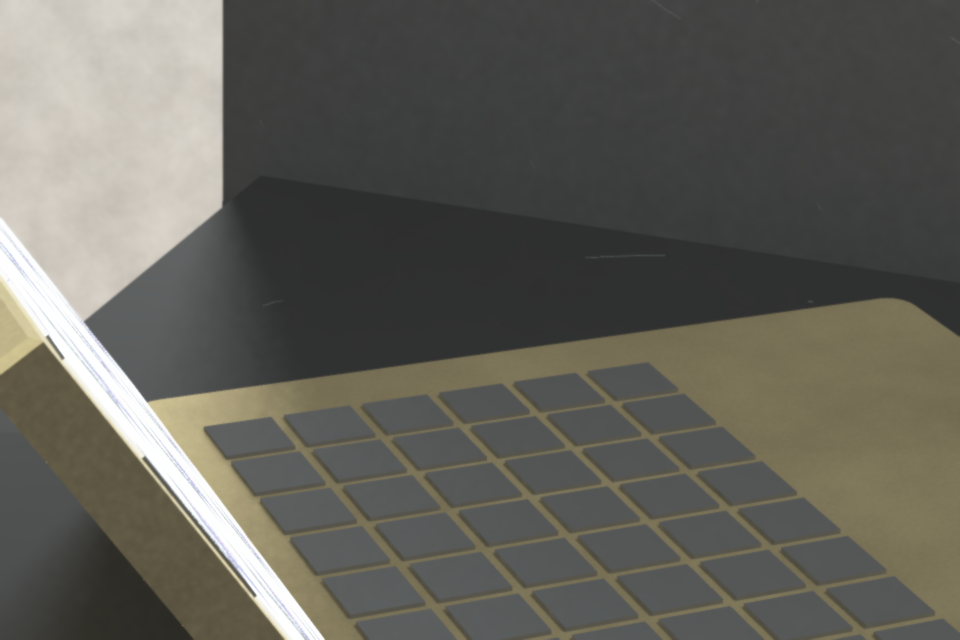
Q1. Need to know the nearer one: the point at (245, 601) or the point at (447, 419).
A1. The point at (245, 601)

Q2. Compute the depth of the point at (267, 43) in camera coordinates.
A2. About 82.1 centimetres

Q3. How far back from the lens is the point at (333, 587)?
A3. About 58.3 centimetres

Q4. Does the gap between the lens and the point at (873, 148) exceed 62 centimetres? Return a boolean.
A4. True

